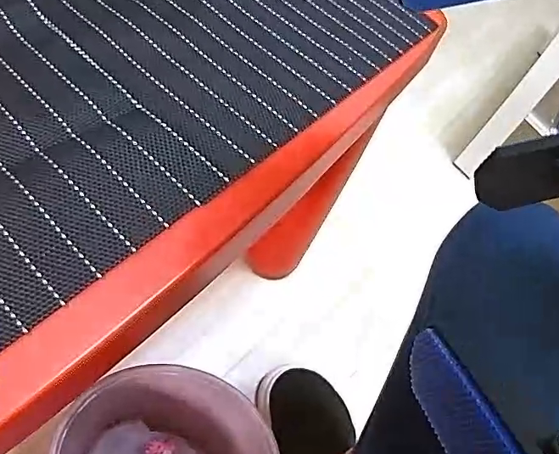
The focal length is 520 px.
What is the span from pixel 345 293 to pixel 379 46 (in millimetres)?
515

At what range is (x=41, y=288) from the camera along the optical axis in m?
0.201

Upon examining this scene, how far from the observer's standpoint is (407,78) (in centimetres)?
38.6

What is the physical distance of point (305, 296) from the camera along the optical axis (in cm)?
80.1

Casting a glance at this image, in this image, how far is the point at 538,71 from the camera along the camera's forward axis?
0.845 meters

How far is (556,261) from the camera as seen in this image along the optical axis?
0.321 m

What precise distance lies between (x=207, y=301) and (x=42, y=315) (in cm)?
55.2

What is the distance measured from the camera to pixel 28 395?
177 millimetres

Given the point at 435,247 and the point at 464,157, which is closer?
the point at 435,247

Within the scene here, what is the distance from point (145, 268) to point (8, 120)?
0.353 ft

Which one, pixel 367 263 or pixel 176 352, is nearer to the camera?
pixel 176 352

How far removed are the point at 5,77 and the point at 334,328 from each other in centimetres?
63.2

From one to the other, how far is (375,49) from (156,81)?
6.81 inches

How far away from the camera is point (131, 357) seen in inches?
26.12

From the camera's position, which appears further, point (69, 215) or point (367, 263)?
point (367, 263)

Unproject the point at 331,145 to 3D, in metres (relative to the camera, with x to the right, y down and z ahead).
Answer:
(0.031, -0.047, 0.300)

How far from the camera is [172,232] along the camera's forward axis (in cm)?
23.5

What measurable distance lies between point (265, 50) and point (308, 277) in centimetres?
53.0

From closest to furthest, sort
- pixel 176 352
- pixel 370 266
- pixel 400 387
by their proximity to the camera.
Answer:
pixel 400 387, pixel 176 352, pixel 370 266

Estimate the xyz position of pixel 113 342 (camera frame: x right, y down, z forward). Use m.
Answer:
(-0.068, 0.049, 0.206)

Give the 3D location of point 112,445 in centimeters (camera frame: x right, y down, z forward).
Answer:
(-19.1, 26.4, 56.3)

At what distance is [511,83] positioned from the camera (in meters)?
1.370

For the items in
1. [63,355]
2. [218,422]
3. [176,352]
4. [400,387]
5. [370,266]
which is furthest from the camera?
[370,266]
